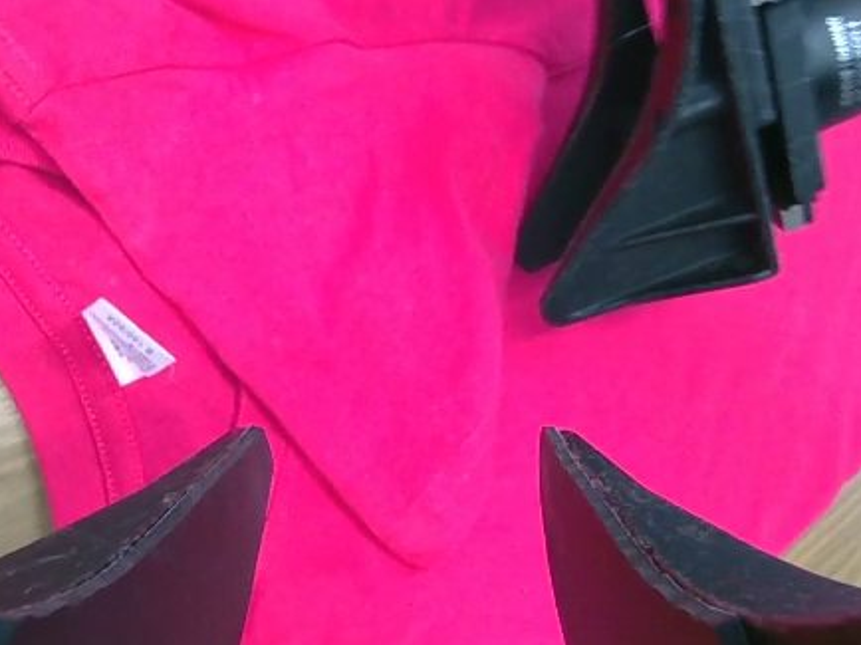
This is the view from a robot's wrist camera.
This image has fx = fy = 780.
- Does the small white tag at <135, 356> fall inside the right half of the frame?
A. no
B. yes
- A.
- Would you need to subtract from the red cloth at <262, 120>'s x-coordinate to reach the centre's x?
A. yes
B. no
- B.
